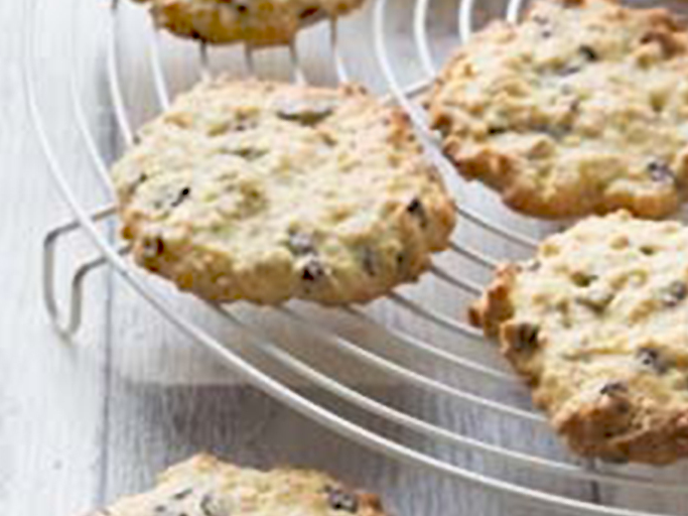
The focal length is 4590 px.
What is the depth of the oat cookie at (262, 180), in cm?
110.8
